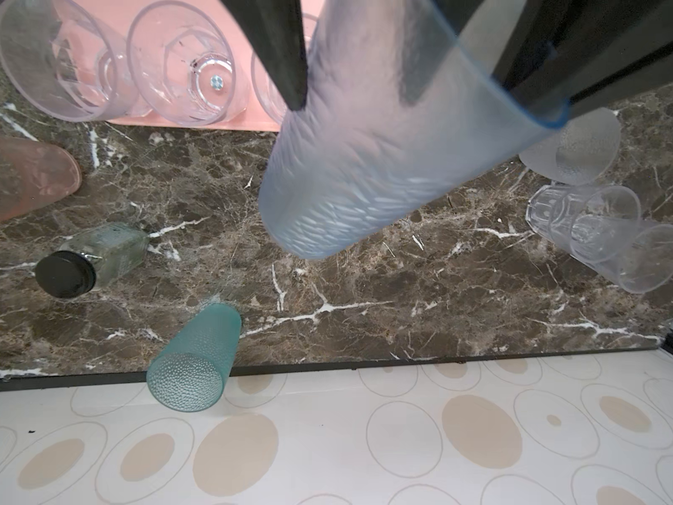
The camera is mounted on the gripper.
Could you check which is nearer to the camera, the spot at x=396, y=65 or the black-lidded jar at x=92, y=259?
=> spot at x=396, y=65
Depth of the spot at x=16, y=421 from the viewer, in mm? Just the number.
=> 424
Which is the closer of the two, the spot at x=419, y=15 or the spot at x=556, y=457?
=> spot at x=419, y=15
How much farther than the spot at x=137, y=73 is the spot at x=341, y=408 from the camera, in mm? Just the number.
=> 187
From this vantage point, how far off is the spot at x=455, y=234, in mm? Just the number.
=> 393
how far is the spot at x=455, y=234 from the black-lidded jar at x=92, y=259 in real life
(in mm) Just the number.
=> 423
